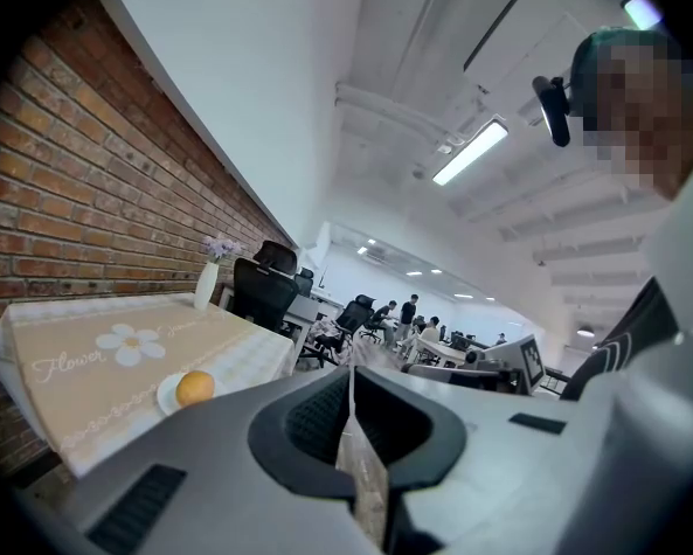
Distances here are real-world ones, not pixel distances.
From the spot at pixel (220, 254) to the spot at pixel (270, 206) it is 0.85 meters.
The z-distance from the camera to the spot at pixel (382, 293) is 5.37 meters.
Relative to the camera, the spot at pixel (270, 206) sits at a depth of 1.34 meters.
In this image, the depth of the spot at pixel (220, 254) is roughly 0.66 meters.
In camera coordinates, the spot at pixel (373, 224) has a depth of 3.23 meters.
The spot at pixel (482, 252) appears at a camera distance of 3.50 meters.
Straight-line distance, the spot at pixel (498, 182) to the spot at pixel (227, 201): 3.45 meters.
